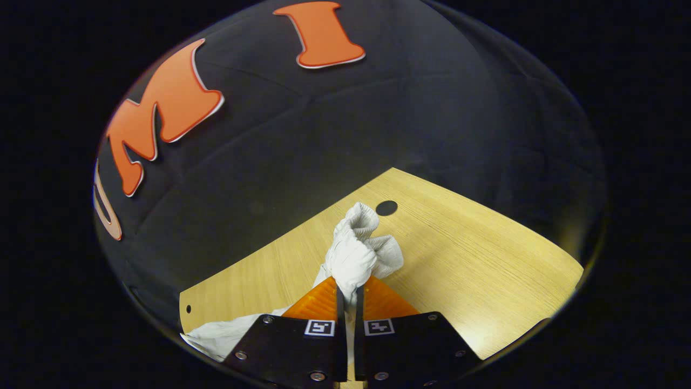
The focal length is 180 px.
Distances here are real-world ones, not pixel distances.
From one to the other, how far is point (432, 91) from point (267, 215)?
704 mm

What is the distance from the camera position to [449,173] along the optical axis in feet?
1.736

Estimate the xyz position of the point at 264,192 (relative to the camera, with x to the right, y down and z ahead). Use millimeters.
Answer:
(-218, -20, 425)

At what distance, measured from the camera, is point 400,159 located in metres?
0.569

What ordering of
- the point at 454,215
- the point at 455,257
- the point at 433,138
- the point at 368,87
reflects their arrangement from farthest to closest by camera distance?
1. the point at 433,138
2. the point at 368,87
3. the point at 454,215
4. the point at 455,257

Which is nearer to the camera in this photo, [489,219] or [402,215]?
[489,219]

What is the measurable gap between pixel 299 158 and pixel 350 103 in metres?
0.205

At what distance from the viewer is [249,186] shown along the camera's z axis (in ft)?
1.291

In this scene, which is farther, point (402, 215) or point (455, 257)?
point (402, 215)

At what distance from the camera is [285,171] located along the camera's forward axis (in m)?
0.418

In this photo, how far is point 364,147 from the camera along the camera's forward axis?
0.480 meters

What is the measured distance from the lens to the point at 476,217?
0.845 ft

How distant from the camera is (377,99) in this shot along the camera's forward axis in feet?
1.297

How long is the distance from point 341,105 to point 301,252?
40.6 cm

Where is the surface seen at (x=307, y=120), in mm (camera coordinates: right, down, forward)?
(-92, -207, 360)

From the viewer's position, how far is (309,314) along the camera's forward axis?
0.247 feet

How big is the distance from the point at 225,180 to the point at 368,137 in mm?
408

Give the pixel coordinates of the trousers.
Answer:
(353, 254)
